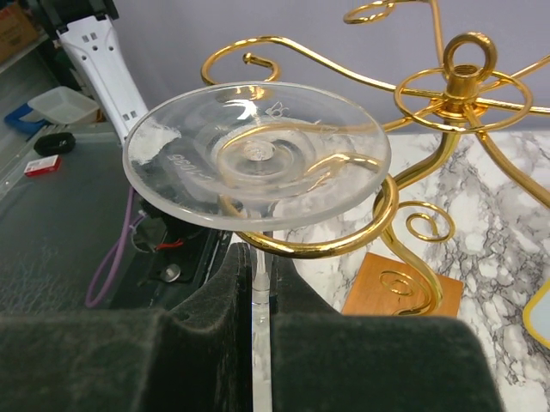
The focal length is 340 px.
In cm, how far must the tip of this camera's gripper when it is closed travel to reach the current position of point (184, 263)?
38.8

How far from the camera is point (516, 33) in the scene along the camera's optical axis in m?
0.526

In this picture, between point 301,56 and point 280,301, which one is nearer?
point 280,301

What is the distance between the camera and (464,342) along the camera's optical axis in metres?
0.031

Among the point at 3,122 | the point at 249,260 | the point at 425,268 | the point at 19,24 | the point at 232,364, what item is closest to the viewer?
the point at 232,364

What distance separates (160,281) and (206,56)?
0.418 metres

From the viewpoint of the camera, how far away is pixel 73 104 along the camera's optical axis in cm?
218.5

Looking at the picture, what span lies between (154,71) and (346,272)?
539 millimetres

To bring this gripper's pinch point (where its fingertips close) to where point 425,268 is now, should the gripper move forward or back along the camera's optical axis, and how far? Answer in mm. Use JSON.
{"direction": "forward", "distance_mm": 103}

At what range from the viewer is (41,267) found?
21.64 inches

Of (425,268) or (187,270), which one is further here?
(187,270)

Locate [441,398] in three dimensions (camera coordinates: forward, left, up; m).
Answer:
(0.027, -0.013, -0.016)

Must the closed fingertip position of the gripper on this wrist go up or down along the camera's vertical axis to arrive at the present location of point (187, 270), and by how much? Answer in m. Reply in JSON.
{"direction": "down", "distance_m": 0.073}

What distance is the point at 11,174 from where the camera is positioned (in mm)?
742

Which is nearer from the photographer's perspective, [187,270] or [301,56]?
[187,270]

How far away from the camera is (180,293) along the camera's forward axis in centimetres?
47.7

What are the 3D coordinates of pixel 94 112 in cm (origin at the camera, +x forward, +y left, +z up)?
(212.1, 116.1, 60.8)

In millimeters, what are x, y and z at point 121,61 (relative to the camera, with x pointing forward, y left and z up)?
(425, 199, 188)

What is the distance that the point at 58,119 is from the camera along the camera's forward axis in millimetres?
2048

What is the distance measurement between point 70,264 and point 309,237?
0.390 meters

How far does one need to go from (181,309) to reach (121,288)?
47.7 cm

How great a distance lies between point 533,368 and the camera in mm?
348

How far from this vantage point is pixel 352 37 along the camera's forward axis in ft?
1.860

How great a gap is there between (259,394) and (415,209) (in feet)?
1.115

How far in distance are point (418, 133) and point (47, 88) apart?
9.451ft

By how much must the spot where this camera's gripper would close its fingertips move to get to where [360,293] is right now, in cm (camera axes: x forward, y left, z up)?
(26.4, -10.8, -8.6)

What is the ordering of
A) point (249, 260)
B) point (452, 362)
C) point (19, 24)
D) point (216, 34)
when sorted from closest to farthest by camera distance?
point (452, 362) → point (249, 260) → point (216, 34) → point (19, 24)
